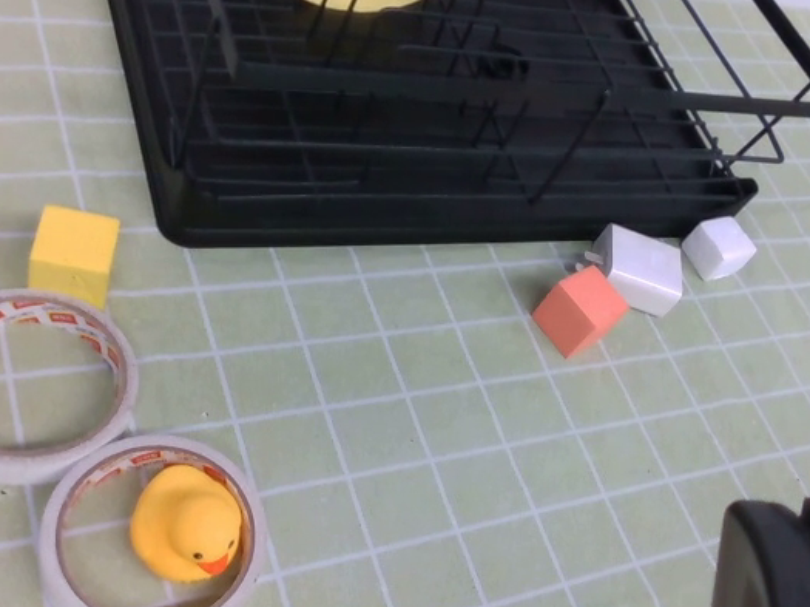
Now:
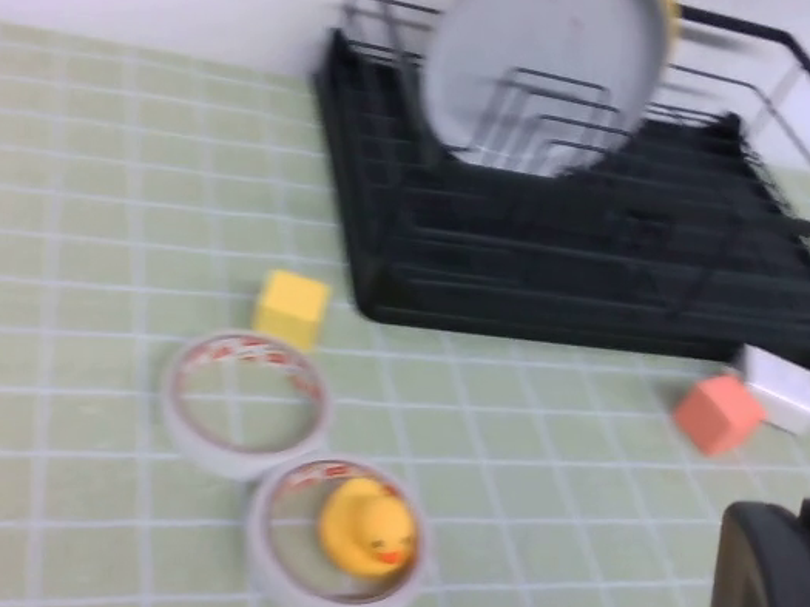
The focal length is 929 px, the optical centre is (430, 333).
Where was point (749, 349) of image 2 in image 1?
[613, 231]
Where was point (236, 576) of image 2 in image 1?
out of view
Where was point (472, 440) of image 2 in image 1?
[311, 383]
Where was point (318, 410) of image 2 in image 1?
[120, 379]
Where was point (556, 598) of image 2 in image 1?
[410, 558]
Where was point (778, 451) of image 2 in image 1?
[642, 340]
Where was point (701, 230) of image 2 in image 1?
[560, 80]
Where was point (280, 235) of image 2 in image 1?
[56, 143]
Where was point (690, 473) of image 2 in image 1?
[551, 381]
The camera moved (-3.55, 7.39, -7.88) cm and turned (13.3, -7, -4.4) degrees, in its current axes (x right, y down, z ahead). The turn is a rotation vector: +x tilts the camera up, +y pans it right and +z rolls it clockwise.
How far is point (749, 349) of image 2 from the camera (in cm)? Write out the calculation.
In image 1: (613, 231)
Lens distortion: small
With the camera's turn undone = (613, 231) rotated by (-13.3, 7, 4.4) degrees = (735, 467)
Disparity in y = 467 - 349 = 118 px
Pixels from centre = 467 - 333 = 134 px
Depth = (focal length * move down - pixels from centre * move ahead) / disparity = (929 * 7.39 - 134 * (-7.88)) / 118 = (6865.31 - (-1055.92)) / 118 = 7921.23 / 118 = 67.1 cm
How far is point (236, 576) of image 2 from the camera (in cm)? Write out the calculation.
In image 1: out of view, so can't triangulate
Depth by eye ≈ 45.1 cm
